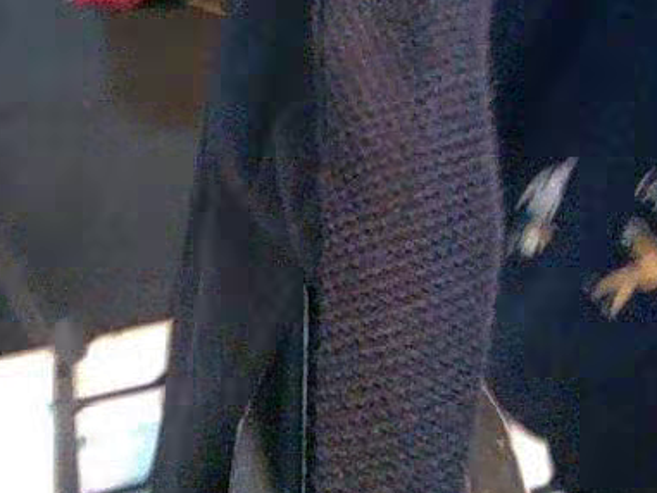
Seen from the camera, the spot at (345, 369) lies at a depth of 0.063 meters.
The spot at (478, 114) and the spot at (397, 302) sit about 0.018 meters from each other.
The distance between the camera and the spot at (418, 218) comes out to 0.062 meters.
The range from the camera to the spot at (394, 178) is 0.062 meters.
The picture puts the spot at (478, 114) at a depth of 0.062 meters.
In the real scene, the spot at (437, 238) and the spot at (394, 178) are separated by 0.006 meters, point to point.
